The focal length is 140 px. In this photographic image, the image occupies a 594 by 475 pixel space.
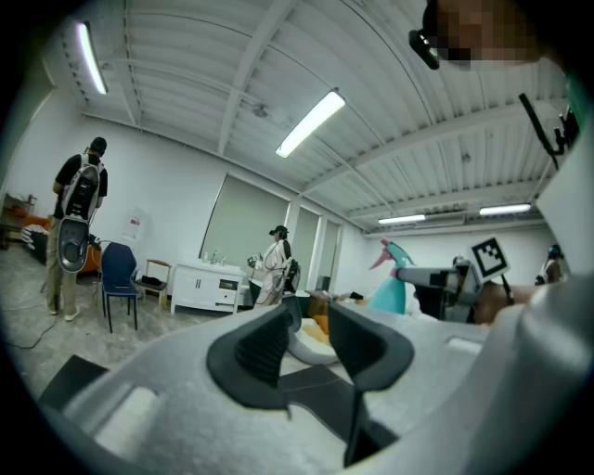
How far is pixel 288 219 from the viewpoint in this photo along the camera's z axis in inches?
122.19

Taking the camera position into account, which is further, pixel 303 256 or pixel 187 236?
pixel 303 256

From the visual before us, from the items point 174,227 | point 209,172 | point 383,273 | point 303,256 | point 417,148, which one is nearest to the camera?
point 417,148

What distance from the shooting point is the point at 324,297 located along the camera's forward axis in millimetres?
2566

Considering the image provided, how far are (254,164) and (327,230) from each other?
7.999ft

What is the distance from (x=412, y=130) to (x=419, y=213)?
2579mm

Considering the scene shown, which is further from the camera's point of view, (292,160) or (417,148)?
(292,160)

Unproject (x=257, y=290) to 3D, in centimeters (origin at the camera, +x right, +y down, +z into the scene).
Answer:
(-70.4, 89.1, 209.4)

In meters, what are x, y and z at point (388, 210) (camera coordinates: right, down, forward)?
(2.021, -0.586, 2.942)

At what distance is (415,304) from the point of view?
286.8 centimetres

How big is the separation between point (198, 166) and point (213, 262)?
5.820 feet

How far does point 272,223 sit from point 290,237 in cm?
49.1

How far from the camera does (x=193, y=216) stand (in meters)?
2.067

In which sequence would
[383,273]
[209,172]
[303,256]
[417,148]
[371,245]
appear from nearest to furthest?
[417,148]
[209,172]
[303,256]
[383,273]
[371,245]

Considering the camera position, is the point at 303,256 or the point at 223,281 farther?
the point at 303,256

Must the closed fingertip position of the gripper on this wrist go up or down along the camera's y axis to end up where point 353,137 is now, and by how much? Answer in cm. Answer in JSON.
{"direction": "up", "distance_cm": 139.6}

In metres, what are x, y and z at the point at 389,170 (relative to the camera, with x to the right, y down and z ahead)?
(1.475, -1.097, 2.013)

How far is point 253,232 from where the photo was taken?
2733 millimetres

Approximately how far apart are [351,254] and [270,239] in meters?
2.524

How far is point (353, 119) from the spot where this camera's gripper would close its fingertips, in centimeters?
202.4

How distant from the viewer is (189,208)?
2.029 meters

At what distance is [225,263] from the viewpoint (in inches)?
93.82

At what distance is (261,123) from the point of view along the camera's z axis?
1.638 meters

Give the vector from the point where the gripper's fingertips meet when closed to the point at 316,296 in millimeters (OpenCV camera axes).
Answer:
(282, 1115, 2419)

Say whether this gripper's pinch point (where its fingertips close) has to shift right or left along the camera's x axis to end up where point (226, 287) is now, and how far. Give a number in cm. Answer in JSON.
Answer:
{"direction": "left", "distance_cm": 111.8}

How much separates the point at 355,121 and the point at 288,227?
231.1cm

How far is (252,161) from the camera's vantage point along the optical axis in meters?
2.438
